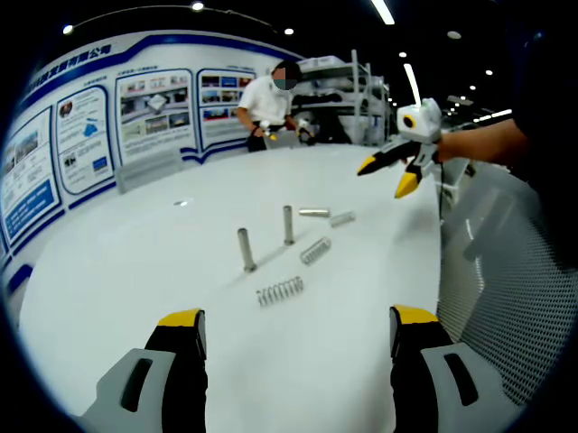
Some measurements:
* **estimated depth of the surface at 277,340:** 149 mm
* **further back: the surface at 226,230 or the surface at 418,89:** The surface at 418,89
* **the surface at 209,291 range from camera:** 201 mm
